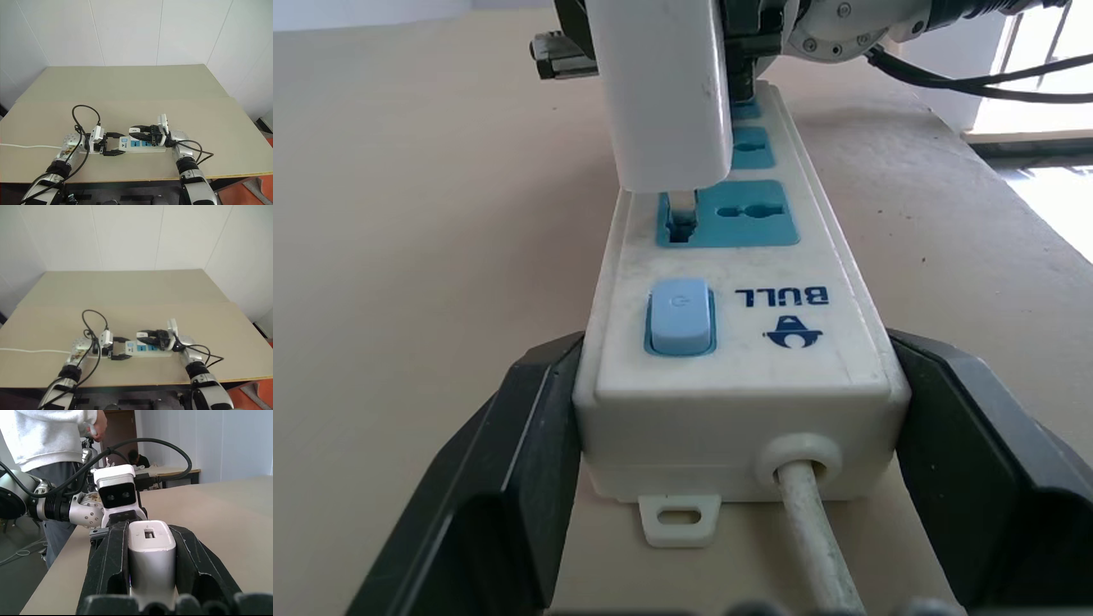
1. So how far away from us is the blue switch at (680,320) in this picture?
9.1 centimetres
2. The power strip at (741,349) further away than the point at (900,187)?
no
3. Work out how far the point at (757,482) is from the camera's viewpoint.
9.4 centimetres
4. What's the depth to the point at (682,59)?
8.1 centimetres
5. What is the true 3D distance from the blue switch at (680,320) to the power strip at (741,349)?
1.2 centimetres
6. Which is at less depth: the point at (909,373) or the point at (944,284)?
the point at (909,373)
